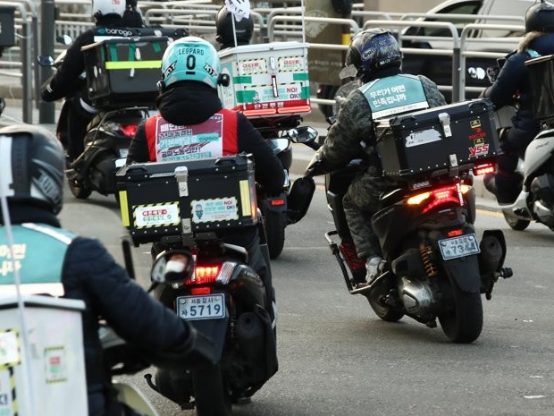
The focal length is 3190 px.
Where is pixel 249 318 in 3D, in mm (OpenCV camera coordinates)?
(-114, 459, 13327)

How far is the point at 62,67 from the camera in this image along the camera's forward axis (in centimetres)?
2543

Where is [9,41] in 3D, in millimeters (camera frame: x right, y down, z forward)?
(-2892, -1796, 34539)

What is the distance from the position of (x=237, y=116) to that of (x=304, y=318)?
4880 millimetres

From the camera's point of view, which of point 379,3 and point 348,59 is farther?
point 379,3

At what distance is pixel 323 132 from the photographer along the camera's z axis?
3631 centimetres

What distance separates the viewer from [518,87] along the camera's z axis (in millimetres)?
23730

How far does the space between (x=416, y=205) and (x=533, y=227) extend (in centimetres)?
926

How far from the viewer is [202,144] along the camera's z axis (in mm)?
13823

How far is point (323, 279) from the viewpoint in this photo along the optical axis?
21.5 meters

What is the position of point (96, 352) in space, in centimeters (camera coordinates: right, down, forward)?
(-46, 37, 817)

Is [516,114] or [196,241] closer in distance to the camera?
[196,241]

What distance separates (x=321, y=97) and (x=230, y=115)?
25.1 m

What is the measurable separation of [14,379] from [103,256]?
2.72ft

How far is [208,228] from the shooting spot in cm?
1300

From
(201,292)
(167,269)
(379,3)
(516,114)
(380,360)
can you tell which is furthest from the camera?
(379,3)

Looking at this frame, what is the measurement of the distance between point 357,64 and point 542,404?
3726 millimetres

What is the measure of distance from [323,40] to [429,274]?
20.1 metres

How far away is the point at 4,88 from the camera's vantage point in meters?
44.6

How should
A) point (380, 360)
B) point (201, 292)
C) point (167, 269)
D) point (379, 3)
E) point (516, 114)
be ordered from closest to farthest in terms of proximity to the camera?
point (167, 269), point (201, 292), point (380, 360), point (516, 114), point (379, 3)

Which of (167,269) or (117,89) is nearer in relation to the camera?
(167,269)

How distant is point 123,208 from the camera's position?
42.9 ft

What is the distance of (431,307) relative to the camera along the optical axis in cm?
1681
